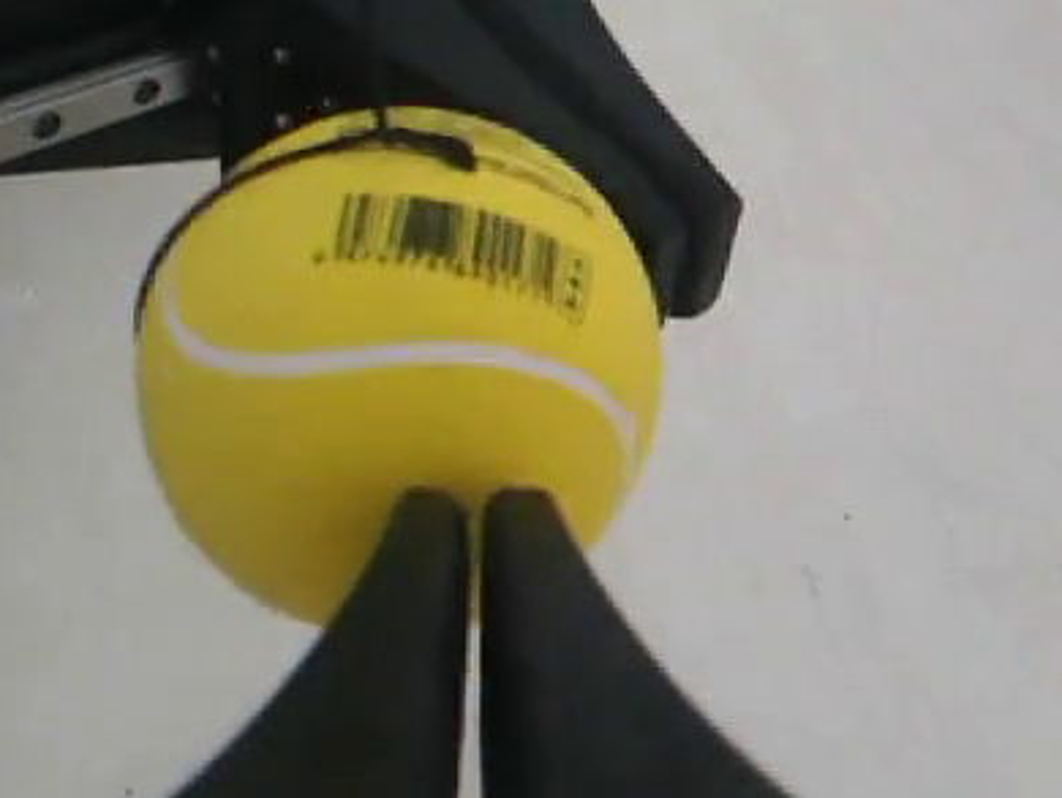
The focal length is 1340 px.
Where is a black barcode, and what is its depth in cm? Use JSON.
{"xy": [469, 241], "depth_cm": 12.4}
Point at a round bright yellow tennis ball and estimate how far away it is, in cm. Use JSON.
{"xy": [382, 320], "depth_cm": 11.9}
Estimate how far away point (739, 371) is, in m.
0.413
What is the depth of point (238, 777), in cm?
7.3
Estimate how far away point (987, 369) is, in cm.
40.4
